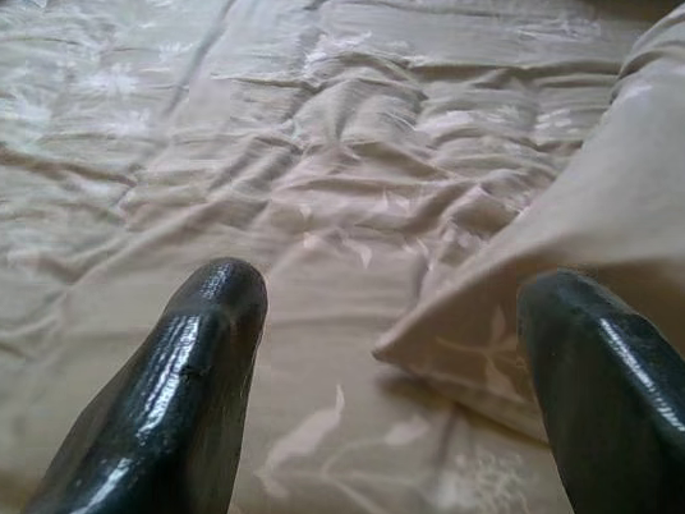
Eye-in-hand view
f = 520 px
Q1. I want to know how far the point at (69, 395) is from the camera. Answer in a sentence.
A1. Looking through the camera, the point at (69, 395) is about 0.351m away.

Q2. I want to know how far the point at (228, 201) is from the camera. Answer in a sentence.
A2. Looking through the camera, the point at (228, 201) is about 0.494m away.

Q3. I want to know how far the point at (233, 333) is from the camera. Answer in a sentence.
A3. Looking through the camera, the point at (233, 333) is about 0.077m away.

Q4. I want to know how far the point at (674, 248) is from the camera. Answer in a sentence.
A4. Looking through the camera, the point at (674, 248) is about 0.300m away.

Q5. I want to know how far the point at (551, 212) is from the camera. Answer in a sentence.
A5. Looking through the camera, the point at (551, 212) is about 0.361m away.

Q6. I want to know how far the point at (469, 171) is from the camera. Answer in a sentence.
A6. Looking through the camera, the point at (469, 171) is about 0.540m away.

